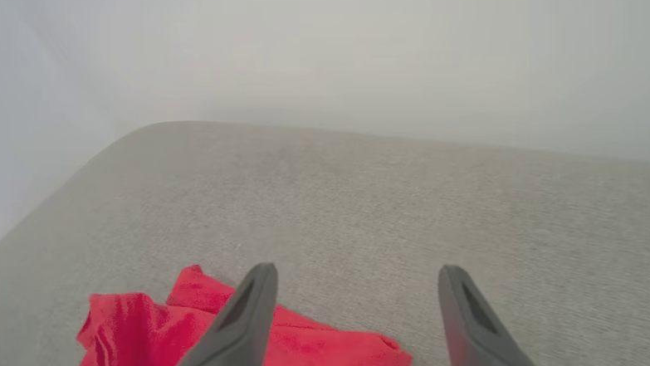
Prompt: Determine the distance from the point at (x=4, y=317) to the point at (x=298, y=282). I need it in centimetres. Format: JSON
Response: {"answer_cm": 33.7}

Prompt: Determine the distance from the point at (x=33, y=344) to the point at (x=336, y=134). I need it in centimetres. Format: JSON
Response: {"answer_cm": 37.0}

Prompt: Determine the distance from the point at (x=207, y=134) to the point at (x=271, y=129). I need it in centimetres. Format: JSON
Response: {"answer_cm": 10.4}

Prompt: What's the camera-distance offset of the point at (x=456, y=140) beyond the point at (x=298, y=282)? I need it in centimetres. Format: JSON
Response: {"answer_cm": 24.8}

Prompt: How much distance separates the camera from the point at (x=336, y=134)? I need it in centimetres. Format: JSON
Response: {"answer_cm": 48.6}

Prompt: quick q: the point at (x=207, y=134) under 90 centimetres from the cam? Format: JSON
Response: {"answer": true}

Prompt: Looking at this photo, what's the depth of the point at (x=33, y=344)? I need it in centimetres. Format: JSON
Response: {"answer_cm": 38.8}

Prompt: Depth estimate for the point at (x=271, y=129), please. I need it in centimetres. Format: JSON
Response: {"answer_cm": 55.3}

